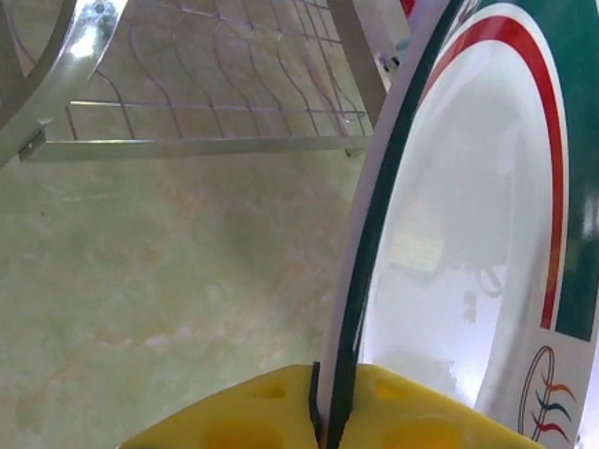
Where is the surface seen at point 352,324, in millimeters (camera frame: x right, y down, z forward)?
(7, 13, 72)

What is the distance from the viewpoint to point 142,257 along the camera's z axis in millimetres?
365

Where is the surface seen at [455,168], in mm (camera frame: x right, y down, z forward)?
(45, -16, 155)

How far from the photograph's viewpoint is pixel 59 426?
0.299m

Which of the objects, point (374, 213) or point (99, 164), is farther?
point (99, 164)

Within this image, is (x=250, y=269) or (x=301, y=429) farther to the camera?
(x=250, y=269)

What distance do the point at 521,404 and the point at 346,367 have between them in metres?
0.159

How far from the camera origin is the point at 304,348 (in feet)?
1.474

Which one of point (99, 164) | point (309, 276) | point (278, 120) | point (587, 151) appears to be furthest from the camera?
point (278, 120)

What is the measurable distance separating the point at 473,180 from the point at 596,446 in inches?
32.05

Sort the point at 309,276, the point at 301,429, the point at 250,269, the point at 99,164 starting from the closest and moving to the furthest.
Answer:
the point at 301,429
the point at 99,164
the point at 250,269
the point at 309,276

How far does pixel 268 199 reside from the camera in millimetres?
471

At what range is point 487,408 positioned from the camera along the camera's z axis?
192mm

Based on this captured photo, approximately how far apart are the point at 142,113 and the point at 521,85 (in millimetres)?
302

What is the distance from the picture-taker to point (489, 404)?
0.193 metres

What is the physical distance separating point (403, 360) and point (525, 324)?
8.4 cm

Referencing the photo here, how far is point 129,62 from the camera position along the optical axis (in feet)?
1.327

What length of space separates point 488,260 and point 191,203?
10.65 inches

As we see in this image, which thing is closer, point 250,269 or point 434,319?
point 434,319

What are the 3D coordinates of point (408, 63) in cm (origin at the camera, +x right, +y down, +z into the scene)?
(1.6, -2.4, 7.9)

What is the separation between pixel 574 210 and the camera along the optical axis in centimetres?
21.2

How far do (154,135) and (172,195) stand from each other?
4.8cm

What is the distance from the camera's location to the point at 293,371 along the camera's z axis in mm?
89
